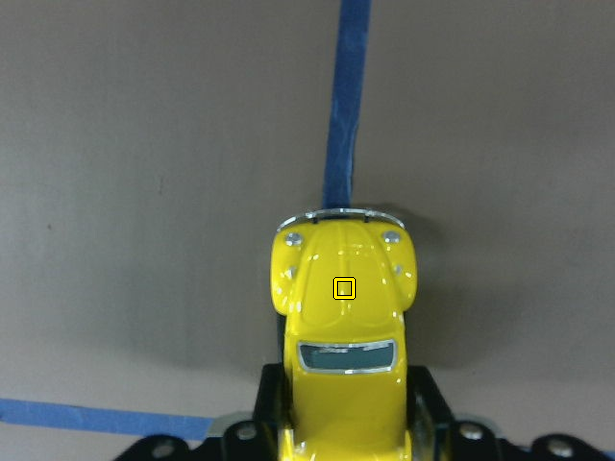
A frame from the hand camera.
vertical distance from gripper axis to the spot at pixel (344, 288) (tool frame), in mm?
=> up by 42
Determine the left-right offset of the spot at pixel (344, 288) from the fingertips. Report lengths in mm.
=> left by 2
